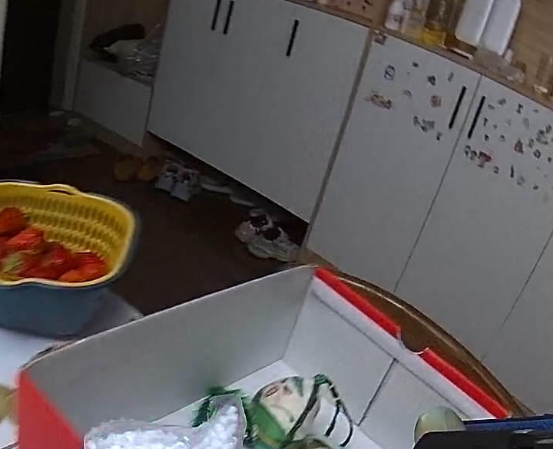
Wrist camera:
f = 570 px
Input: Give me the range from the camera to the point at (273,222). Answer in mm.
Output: 2337 millimeters.
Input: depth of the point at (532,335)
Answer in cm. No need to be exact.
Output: 172 centimeters.
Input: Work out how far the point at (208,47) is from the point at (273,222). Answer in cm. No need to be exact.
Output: 79 centimeters.
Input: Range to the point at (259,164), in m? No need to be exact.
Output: 2.32 meters.
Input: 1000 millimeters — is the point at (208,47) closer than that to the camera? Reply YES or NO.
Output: NO.
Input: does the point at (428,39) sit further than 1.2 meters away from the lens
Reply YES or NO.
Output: YES.
